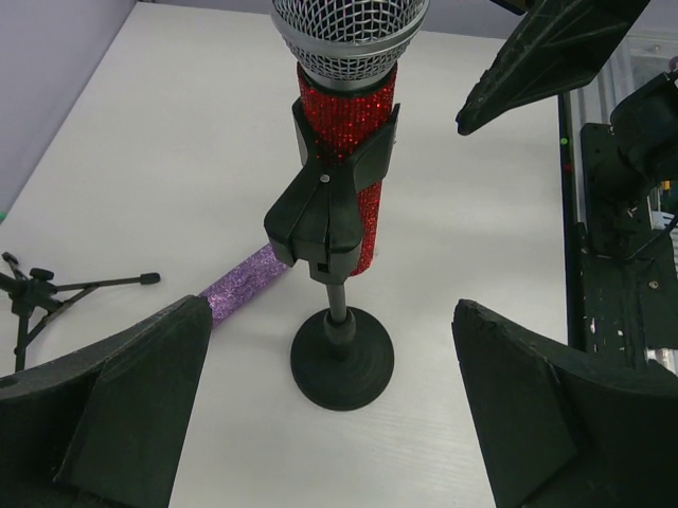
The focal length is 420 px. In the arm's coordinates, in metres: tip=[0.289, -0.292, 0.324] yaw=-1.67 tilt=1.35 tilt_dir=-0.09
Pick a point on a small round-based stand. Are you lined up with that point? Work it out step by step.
Small round-based stand: at (342, 362)
Where the gripper would land if it went straight down: (354, 410)
Error right in the picture ≈ -0.011 m
Error up in the picture ≈ 0.046 m
Picture right, in the arm's axes = (cos(yaw), sin(yaw)) = (cos(-1.67), sin(-1.67)) = (-0.099, -0.995)
Picture up, in the arm's axes = (-sin(yaw), cos(yaw)) = (0.995, -0.099)
Move = error right · picture right + error up · picture up = -0.011 · (-0.099, -0.995) + 0.046 · (0.995, -0.099) = (0.047, 0.006) m
Target = tip + move = (0.289, -0.292) + (0.047, 0.006) = (0.336, -0.286) m
Distance to move = √(0.047² + 0.006²) = 0.047 m
Lined up (within 0.02 m)? 0.047 ≥ 0.02, so no
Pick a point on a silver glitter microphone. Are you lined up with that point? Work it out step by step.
Silver glitter microphone: at (346, 42)
Where the gripper would land if it went straight down: (354, 410)
Error right in the picture ≈ 0.009 m
Error up in the picture ≈ 0.061 m
Picture right, in the arm's axes = (cos(yaw), sin(yaw)) = (cos(-1.67), sin(-1.67)) = (-0.099, -0.995)
Picture up, in the arm's axes = (-sin(yaw), cos(yaw)) = (0.995, -0.099)
Move = error right · picture right + error up · picture up = 0.009 · (-0.099, -0.995) + 0.061 · (0.995, -0.099) = (0.060, -0.015) m
Target = tip + move = (0.289, -0.292) + (0.060, -0.015) = (0.349, -0.307) m
Distance to move = √(0.060² + (-0.015)²) = 0.062 m
Lined up (within 0.02 m)? 0.062 ≥ 0.02, so no
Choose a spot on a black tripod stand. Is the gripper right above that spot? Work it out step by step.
Black tripod stand: at (32, 293)
Where the gripper would land if it went straight down: (354, 410)
Error right in the picture ≈ -0.320 m
Error up in the picture ≈ 0.107 m
Picture right, in the arm's axes = (cos(yaw), sin(yaw)) = (cos(-1.67), sin(-1.67)) = (-0.099, -0.995)
Picture up, in the arm's axes = (-sin(yaw), cos(yaw)) = (0.995, -0.099)
Move = error right · picture right + error up · picture up = -0.320 · (-0.099, -0.995) + 0.107 · (0.995, -0.099) = (0.138, 0.308) m
Target = tip + move = (0.289, -0.292) + (0.138, 0.308) = (0.427, 0.016) m
Distance to move = √(0.138² + 0.308²) = 0.338 m
Lined up (within 0.02 m)? 0.338 ≥ 0.02, so no
